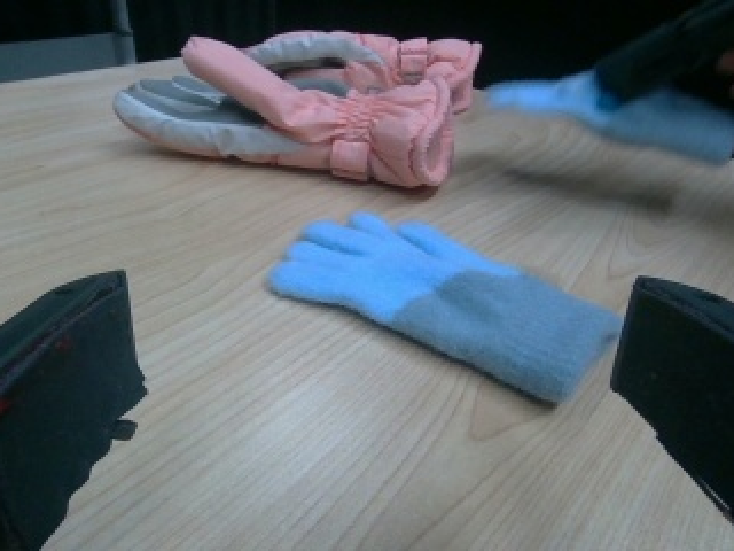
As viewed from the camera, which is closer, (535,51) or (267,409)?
(267,409)

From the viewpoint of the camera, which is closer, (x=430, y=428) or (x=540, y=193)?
(x=430, y=428)

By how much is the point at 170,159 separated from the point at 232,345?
0.177 m

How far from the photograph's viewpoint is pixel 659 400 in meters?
0.086

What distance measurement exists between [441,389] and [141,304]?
0.120 m

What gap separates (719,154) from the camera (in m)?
0.285

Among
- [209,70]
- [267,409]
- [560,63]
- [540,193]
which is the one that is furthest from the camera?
[560,63]

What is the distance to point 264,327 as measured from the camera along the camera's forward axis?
190 mm

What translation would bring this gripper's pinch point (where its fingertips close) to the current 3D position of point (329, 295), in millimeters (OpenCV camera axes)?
(-16, 0, 88)

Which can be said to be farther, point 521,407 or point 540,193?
point 540,193

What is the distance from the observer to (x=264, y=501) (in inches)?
5.25

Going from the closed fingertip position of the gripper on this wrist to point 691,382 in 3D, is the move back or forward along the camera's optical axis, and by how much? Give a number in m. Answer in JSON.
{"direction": "back", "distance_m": 0.035}

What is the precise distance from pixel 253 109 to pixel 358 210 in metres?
0.087

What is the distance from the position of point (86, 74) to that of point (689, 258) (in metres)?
0.498

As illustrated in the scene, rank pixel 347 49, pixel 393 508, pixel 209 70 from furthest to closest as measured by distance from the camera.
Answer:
pixel 347 49 → pixel 209 70 → pixel 393 508

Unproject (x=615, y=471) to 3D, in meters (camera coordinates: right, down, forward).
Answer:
(0.075, 0.059, 0.156)

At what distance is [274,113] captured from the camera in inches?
11.02

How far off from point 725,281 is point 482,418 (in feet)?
0.545

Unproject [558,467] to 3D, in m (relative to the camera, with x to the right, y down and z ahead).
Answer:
(0.057, 0.058, 0.154)

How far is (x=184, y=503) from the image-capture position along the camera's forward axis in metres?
0.130

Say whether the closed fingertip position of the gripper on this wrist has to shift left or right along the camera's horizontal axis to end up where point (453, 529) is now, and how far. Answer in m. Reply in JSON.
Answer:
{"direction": "right", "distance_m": 0.022}

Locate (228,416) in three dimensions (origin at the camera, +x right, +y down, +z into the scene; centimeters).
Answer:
(-4.4, 4.5, 15.4)

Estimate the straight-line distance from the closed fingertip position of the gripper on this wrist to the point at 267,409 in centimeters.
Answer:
6.6

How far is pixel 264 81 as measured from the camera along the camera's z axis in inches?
11.10

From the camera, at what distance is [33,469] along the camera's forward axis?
6.0 cm

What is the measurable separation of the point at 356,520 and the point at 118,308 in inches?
3.49

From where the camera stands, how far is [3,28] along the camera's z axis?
53.25 inches
